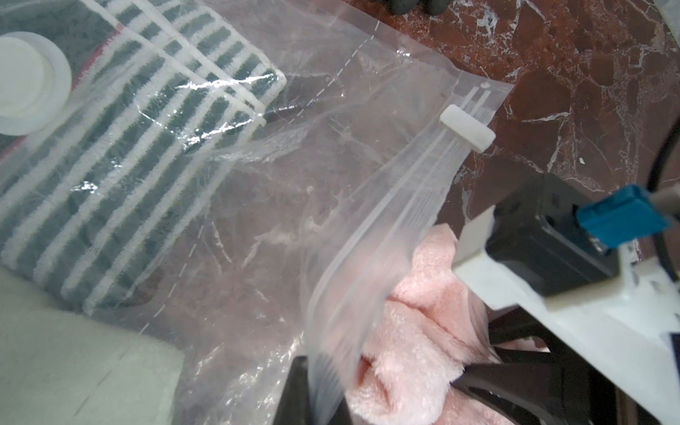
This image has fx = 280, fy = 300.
**Question:** How far does the spot at pixel (647,118) lie from the point of view of this shot? Measure in inches.
**Answer:** ~13.2 inches.

**Question:** At which pixel can you see the striped cloth, and how far away, in inches?
**Answer:** (129,132), 5.8 inches

